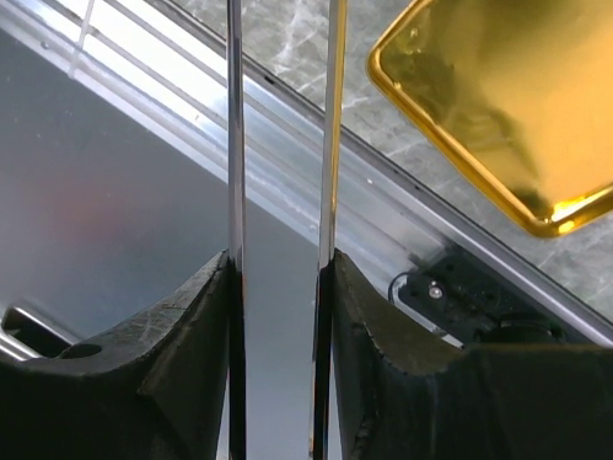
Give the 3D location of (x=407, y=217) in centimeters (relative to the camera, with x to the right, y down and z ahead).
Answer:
(7.4, -1.0, 35.8)

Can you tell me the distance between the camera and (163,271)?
465 mm

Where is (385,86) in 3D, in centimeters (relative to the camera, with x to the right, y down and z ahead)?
(4.8, -8.8, 29.1)

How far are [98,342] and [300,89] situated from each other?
26.3cm

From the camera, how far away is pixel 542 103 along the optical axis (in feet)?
0.924

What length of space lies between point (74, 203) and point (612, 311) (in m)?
0.457

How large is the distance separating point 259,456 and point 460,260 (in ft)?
1.423

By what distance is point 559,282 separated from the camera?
0.358 m

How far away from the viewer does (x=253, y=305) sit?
1.515ft

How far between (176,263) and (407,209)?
0.739 ft

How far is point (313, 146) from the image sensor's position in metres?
0.342

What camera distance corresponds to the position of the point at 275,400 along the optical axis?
0.549 metres

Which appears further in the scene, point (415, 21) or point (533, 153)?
point (533, 153)

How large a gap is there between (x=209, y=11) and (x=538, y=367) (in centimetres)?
31.5

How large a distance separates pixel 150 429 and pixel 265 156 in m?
0.301

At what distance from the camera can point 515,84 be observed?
0.279m

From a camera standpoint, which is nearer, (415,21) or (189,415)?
(189,415)

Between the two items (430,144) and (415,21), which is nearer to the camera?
(415,21)

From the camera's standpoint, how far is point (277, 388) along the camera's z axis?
1.751 feet

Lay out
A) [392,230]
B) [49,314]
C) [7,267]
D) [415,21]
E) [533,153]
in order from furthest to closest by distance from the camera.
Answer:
[49,314] > [7,267] > [392,230] > [533,153] > [415,21]

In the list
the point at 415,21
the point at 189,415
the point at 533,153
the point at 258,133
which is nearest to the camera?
the point at 189,415

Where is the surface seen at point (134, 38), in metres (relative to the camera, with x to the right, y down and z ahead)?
(-0.119, -0.133, 0.325)

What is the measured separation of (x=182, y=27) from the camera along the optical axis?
31.2 centimetres
